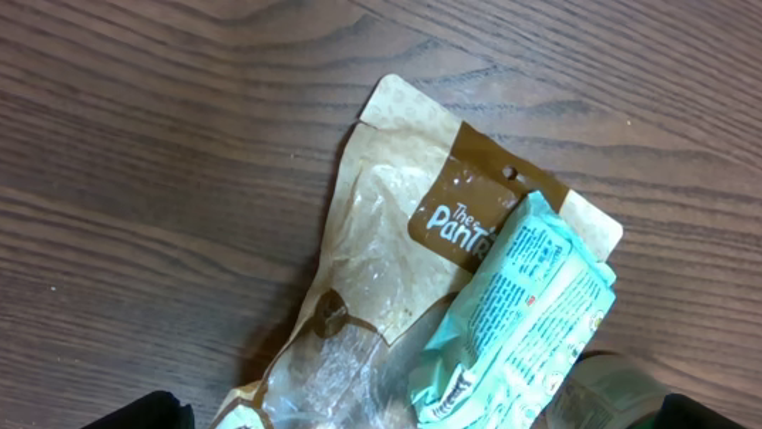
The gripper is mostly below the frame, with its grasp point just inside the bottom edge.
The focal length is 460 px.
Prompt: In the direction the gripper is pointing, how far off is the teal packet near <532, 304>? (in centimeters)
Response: 11.3

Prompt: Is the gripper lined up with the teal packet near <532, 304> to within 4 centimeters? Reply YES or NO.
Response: NO

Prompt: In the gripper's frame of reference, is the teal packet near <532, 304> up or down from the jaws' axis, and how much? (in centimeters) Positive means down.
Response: 4.3

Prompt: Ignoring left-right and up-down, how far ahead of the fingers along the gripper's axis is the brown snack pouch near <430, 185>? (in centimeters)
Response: 13.5

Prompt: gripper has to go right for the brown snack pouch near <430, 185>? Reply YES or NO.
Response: YES

